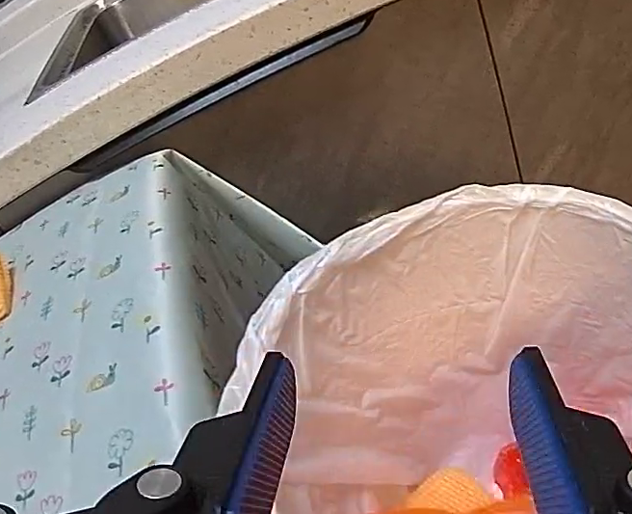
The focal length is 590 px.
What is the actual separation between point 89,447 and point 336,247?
6.76 inches

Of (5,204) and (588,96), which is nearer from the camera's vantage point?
(5,204)

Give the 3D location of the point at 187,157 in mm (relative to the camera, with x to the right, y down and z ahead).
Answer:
(-116, -86, 519)

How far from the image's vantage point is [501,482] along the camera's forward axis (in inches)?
15.86

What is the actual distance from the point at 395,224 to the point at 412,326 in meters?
0.076

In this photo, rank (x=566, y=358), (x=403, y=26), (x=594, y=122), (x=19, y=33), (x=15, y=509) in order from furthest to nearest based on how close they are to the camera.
(x=19, y=33)
(x=594, y=122)
(x=403, y=26)
(x=566, y=358)
(x=15, y=509)

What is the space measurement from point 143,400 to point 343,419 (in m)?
0.128

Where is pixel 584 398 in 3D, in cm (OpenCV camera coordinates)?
(18.9, 10.4, 38.9)

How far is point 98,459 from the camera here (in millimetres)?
269

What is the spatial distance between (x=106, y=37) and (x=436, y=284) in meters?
0.724

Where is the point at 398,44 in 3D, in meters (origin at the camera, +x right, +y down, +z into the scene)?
(0.071, -0.191, 0.512)

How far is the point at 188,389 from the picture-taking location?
0.286m

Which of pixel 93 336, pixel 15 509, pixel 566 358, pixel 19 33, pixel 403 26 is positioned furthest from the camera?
pixel 19 33

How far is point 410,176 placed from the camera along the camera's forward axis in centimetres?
60.4

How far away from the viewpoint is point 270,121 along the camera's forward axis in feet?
1.739

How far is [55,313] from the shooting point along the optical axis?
376 millimetres

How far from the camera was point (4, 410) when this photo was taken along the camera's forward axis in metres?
0.328

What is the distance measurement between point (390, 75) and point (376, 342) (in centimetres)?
27.4

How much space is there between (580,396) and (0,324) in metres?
0.426

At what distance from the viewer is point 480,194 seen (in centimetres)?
31.7

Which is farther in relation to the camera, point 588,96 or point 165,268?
point 588,96

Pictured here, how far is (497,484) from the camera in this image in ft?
1.340
